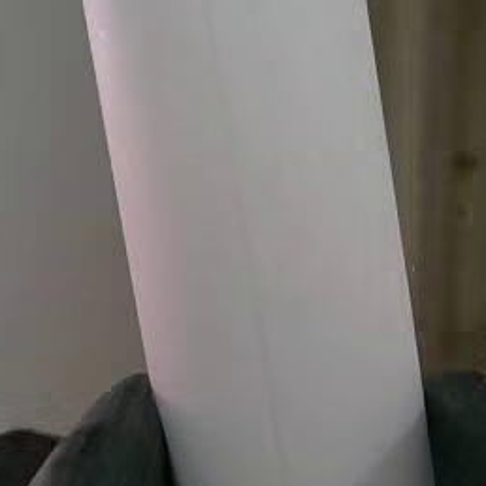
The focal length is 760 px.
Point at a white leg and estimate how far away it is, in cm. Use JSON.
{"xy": [228, 27], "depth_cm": 7.5}
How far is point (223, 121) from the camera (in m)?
0.076
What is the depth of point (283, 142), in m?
0.076
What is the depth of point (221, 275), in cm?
7.8
